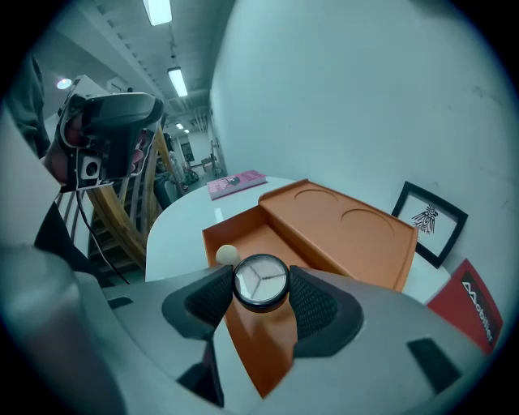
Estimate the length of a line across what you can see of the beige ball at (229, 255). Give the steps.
Physical size ≈ 3.5 cm
Edges: (216, 253), (240, 257)
Size in the image = √((240 − 216)² + (257 − 253)²) = 24 px
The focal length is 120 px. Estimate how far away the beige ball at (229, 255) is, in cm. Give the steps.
Depth = focal length × physical size / size in the image = 120 × 3.5 / 24 = 17.5 cm
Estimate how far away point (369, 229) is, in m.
0.135
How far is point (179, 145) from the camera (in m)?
3.462
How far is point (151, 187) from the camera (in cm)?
150.8
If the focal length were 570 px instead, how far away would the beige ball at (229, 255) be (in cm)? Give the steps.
Depth = focal length × physical size / size in the image = 570 × 3.5 / 24 = 83.1 cm
